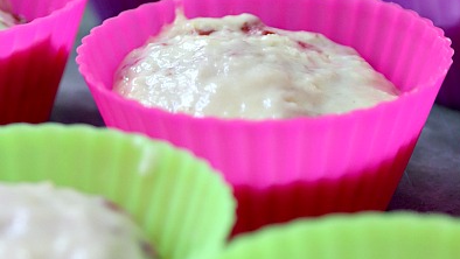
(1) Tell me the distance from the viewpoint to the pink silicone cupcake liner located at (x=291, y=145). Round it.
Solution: 38 cm
